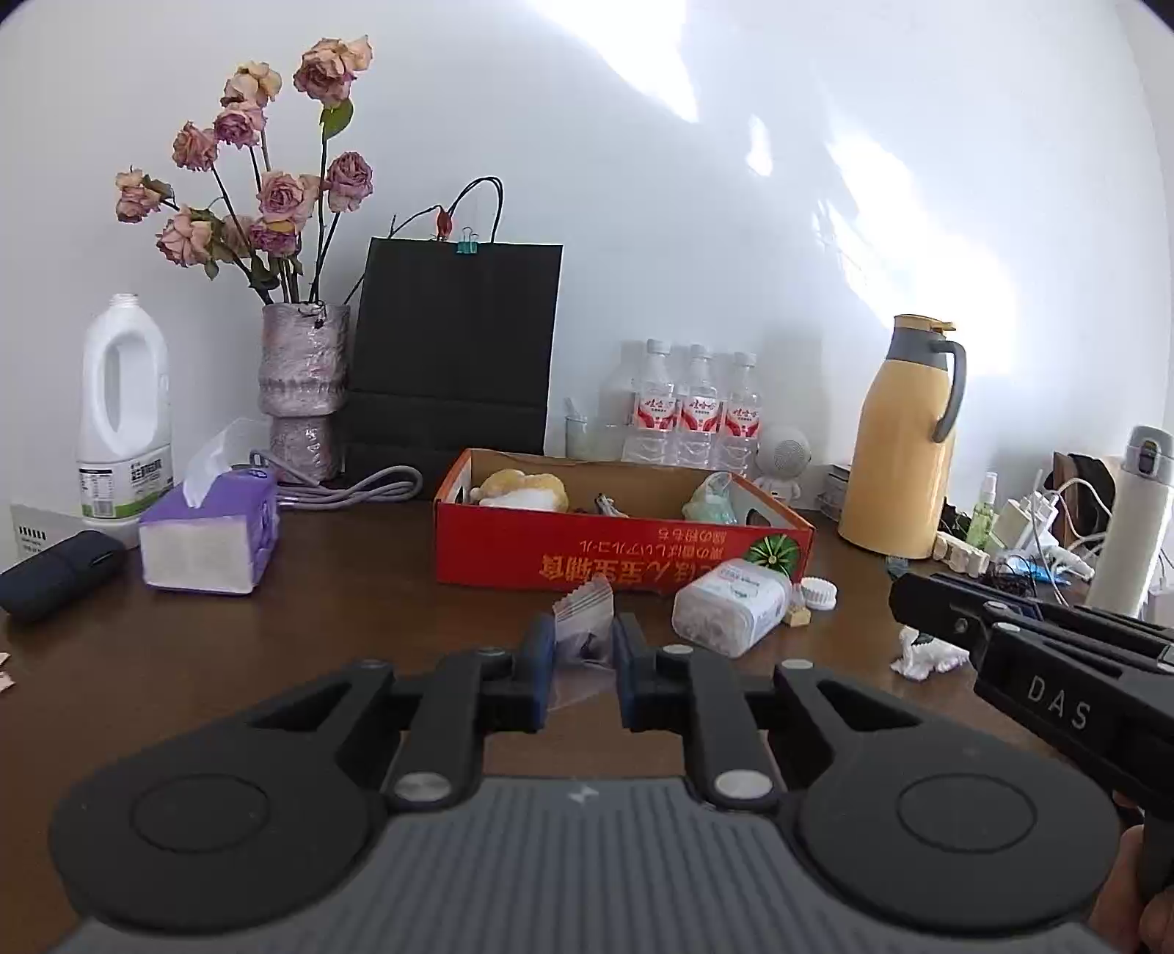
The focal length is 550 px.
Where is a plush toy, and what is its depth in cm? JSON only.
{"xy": [507, 488], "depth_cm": 57.9}
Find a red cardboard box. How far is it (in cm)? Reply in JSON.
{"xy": [658, 551], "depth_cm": 44.4}
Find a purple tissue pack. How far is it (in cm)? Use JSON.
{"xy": [218, 544], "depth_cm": 34.1}
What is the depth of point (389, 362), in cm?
63.3
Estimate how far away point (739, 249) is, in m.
0.724
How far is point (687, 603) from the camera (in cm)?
38.7
